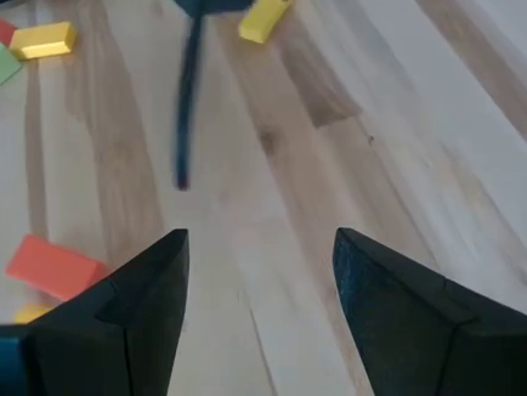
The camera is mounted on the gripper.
Q: With two side-by-side cameras at this spot, which would have the bigger pixel offset between views: the red block @ <47, 266> or the yellow block @ <40, 41>?
A: the red block
Q: Sweeping your gaze down the frame from its upper edge, which would you notice first, the yellow block @ <40, 41> or the red block @ <47, 266>?
A: the yellow block
